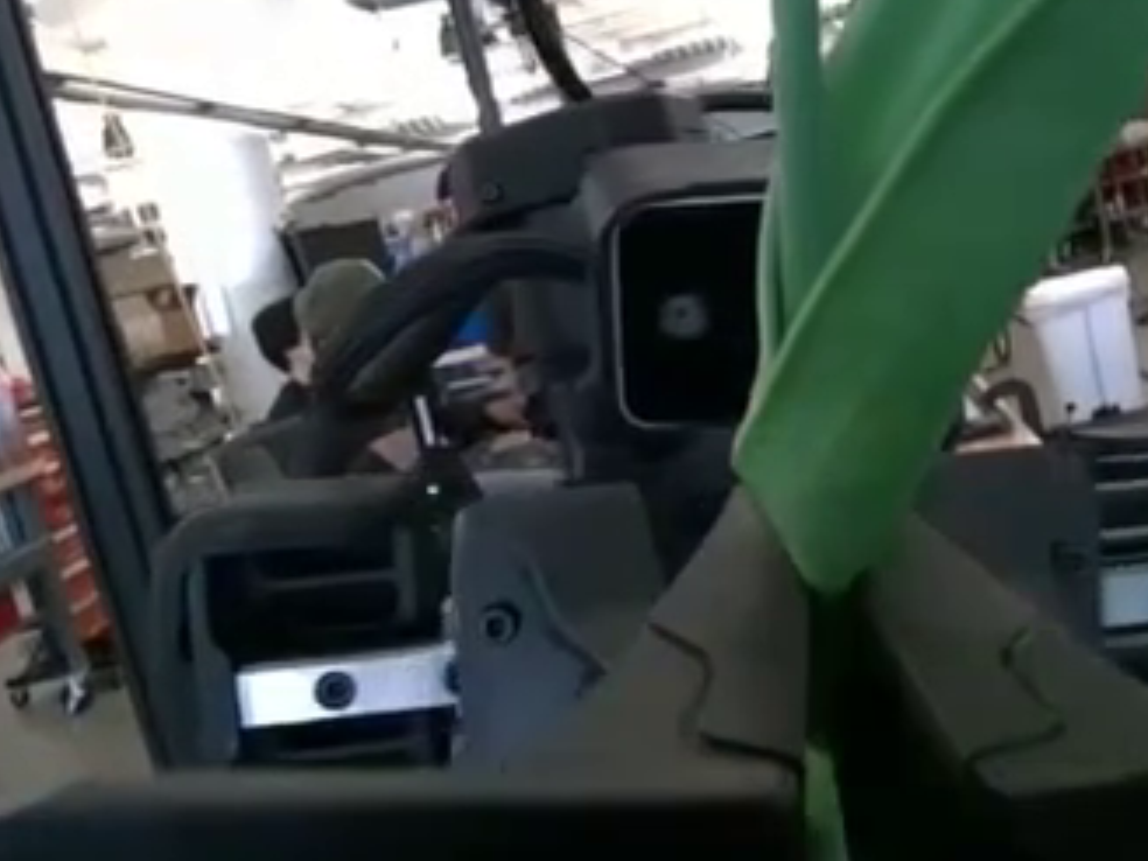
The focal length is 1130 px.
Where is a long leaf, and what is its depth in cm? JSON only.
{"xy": [974, 197], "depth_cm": 8.2}
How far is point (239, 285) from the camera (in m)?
5.126
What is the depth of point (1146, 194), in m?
5.154
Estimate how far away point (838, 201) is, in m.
0.092
